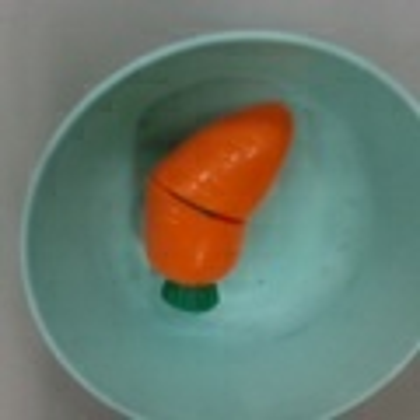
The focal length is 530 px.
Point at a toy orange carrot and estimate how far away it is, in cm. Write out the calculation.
Location: (201, 197)
Endpoints: (167, 273), (245, 108)
Apparent size = √((245 − 167)² + (273 − 108)²) = 183 px
Real size ≈ 5.9 cm
Depth = focal length × real size ÷ apparent size = 530 × 5.9 ÷ 183 = 17.1 cm
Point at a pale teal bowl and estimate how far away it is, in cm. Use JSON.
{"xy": [320, 309], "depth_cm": 20.4}
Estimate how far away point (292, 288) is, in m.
0.209
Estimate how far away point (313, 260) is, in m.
0.207
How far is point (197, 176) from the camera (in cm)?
16.2
